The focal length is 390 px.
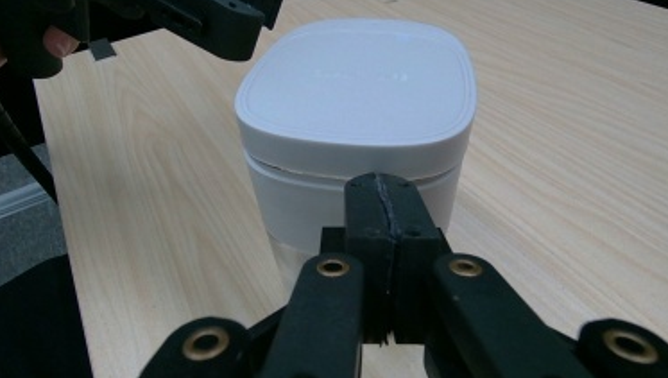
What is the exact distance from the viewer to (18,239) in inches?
41.38

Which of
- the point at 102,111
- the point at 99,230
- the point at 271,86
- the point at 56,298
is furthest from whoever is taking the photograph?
the point at 102,111

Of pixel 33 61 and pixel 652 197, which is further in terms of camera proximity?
pixel 652 197

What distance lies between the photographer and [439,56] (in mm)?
126

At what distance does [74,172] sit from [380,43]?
0.810ft

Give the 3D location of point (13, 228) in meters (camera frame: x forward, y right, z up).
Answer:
(1.076, -0.872, -0.107)

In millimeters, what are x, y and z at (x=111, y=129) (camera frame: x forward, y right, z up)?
(312, -177, 47)

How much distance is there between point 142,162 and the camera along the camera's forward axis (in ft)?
0.928

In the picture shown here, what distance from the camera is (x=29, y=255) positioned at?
39.98 inches

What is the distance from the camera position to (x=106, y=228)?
0.243 meters

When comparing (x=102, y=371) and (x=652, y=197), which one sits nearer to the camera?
(x=102, y=371)

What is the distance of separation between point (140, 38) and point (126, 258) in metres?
0.296

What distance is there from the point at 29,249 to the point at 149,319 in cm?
108.6

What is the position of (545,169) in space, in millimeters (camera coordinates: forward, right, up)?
(254, 141, 13)

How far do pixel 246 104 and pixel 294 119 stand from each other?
20 mm

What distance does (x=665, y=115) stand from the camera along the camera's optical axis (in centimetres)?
28.6

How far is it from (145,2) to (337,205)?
10.8cm

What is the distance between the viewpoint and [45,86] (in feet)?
1.187

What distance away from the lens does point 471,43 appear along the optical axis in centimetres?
37.7

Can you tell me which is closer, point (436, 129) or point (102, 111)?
point (436, 129)

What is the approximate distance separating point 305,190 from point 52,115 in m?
0.328

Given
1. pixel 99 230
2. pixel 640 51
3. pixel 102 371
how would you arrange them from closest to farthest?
1. pixel 102 371
2. pixel 99 230
3. pixel 640 51

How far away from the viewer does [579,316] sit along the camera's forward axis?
0.185 m
